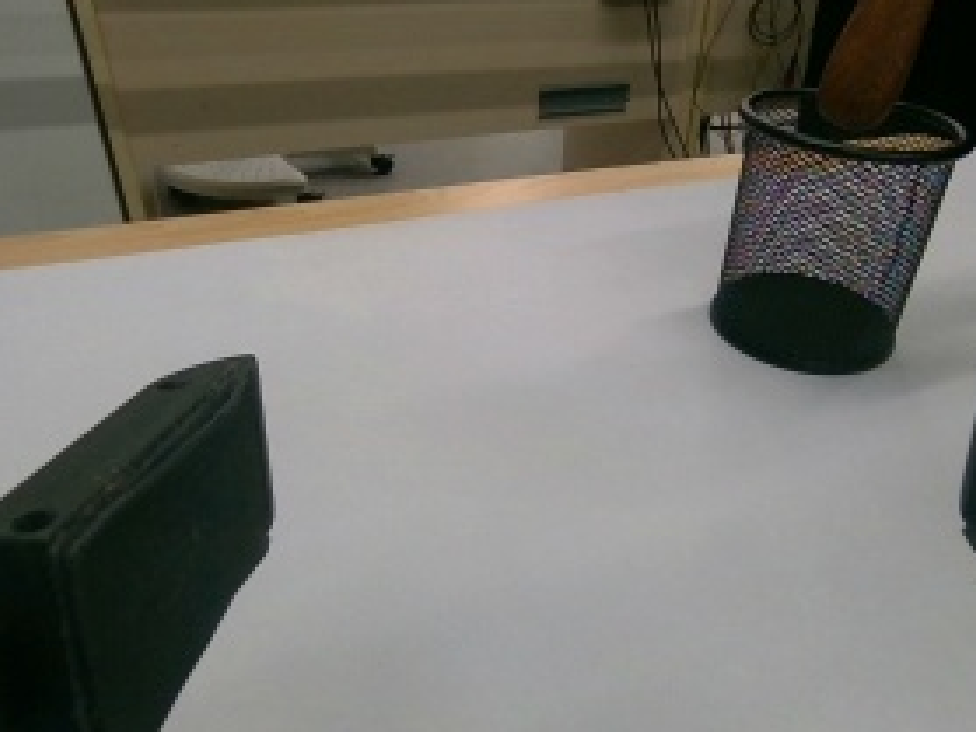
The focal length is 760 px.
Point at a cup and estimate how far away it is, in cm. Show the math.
Pixel: (837, 190)
Opposite edges: (732, 218), (922, 248)
Span in the image = √((922 − 732)² + (248 − 218)²) = 192 px
True span ≈ 7.5 cm
Depth = focal length × true span ÷ span in the image = 760 × 7.5 ÷ 192 = 29.7 cm
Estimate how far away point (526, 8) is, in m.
1.445
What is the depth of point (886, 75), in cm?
30.4
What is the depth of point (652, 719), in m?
0.186
